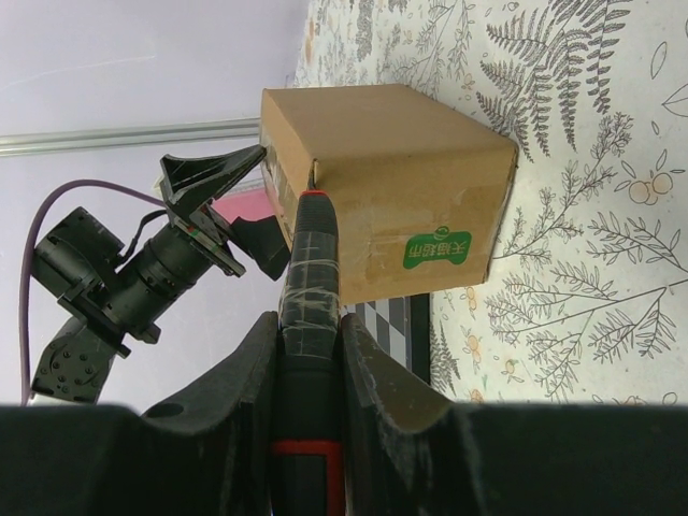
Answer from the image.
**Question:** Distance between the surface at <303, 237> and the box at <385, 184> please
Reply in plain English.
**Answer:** Looks like 103mm.

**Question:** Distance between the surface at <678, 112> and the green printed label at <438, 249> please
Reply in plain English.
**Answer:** Looks like 136mm.

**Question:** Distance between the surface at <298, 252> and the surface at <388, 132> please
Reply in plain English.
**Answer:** Looks like 144mm.

